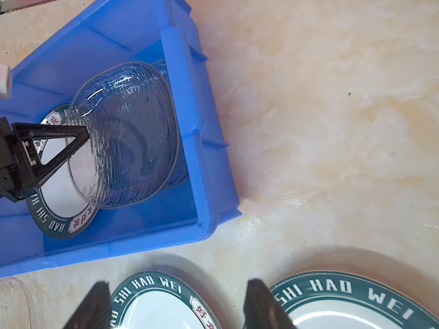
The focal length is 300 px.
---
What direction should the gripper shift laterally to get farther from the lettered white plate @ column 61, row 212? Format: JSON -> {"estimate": "right"}
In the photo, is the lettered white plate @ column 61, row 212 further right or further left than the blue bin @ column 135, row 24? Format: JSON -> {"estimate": "left"}
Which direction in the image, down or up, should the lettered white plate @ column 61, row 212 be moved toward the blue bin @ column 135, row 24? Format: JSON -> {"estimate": "up"}
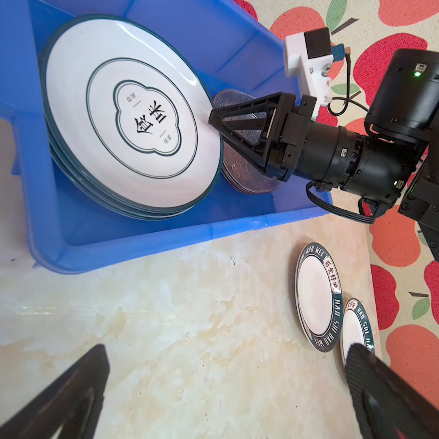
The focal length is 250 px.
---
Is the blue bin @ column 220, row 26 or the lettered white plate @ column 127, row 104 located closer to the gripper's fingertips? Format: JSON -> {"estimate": "lettered white plate"}
